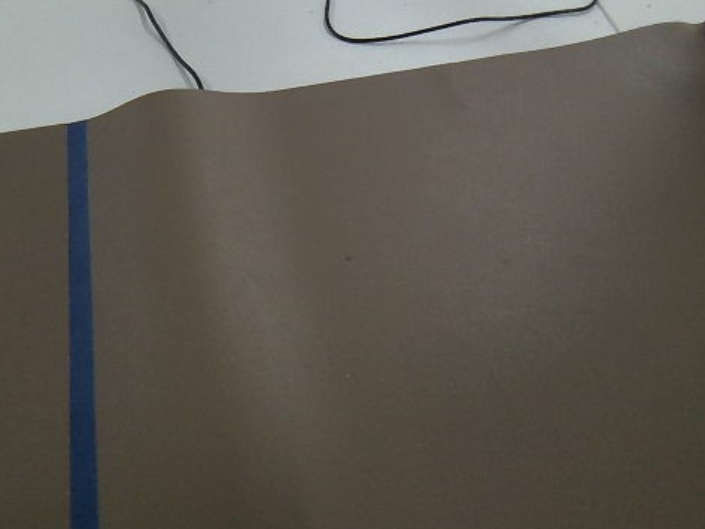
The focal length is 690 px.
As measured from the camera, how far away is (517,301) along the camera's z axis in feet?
1.001

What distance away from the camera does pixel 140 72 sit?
1.767ft

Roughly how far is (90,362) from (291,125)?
0.516 feet

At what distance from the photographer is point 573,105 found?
37.4 centimetres

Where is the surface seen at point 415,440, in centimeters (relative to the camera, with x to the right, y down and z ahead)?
(2.4, 6.8, 26.9)

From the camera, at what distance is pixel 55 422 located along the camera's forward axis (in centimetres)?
27.0

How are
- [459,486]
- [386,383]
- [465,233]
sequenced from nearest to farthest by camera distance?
[459,486] → [386,383] → [465,233]

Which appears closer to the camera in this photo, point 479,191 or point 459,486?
point 459,486

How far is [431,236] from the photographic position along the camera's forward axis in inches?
12.76

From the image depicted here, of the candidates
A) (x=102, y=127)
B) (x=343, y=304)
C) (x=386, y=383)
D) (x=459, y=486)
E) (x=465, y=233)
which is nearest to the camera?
(x=459, y=486)

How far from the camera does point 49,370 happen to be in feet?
0.925

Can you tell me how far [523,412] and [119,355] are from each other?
0.544 ft

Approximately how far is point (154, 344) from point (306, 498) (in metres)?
0.091

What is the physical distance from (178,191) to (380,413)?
14.8cm

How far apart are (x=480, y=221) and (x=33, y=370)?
0.207 m

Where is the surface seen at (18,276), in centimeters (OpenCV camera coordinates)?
(-14.9, 0.5, 30.7)

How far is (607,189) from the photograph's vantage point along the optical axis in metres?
0.341

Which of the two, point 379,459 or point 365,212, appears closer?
point 379,459

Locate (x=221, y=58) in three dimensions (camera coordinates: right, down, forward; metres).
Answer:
(-0.105, -0.164, 0.550)

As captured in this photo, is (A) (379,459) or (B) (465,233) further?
(B) (465,233)

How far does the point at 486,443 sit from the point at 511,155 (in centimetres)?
15.3

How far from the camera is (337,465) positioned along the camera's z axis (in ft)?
0.863

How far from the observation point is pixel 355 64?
0.548m
